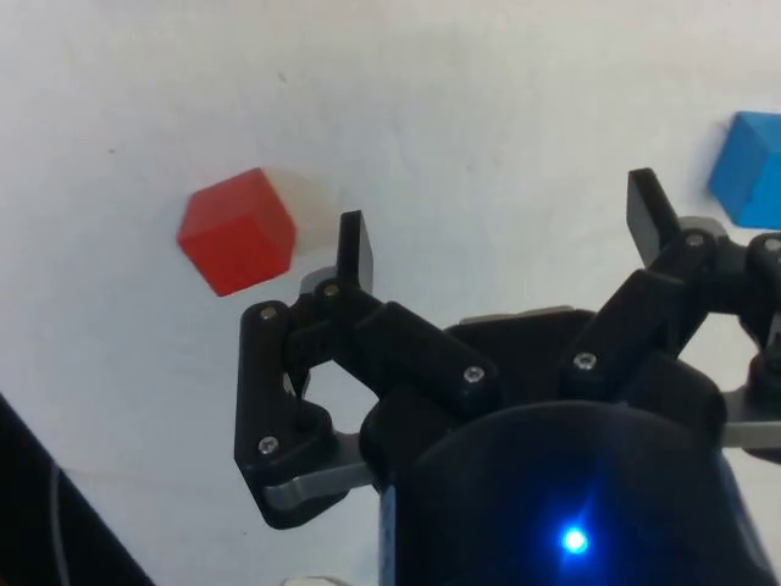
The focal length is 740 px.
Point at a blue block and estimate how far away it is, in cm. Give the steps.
Pixel: (748, 170)
Edge pixels: (745, 111), (745, 227)
Size in pixels = 227 - 111 = 116 px
Actual size ~ 6.7 cm
Depth = focal length * actual size / size in pixels = 740 * 6.7 / 116 = 42.7 cm
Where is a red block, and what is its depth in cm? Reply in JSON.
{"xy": [236, 230], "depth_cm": 42.0}
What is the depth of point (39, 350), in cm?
54.9
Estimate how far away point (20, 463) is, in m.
0.64
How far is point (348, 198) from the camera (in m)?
0.47
